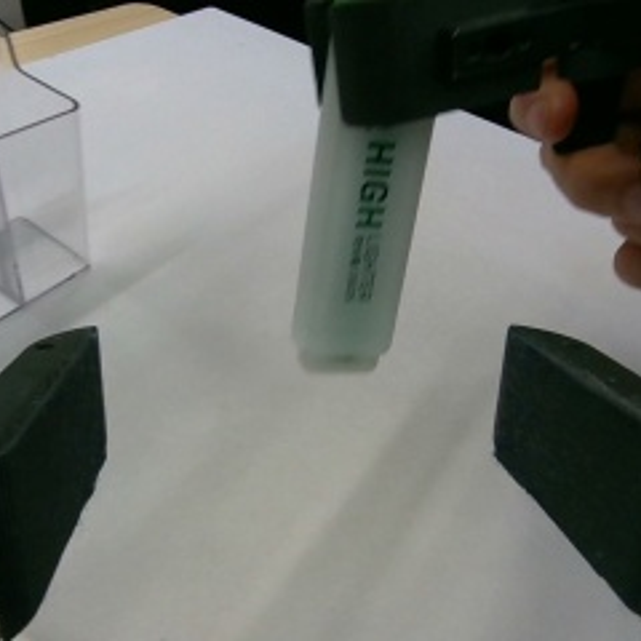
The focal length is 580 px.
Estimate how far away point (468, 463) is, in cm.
24.1
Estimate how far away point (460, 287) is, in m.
0.32
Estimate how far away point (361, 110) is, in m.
0.11
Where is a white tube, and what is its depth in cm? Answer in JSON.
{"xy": [367, 169], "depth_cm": 12.4}
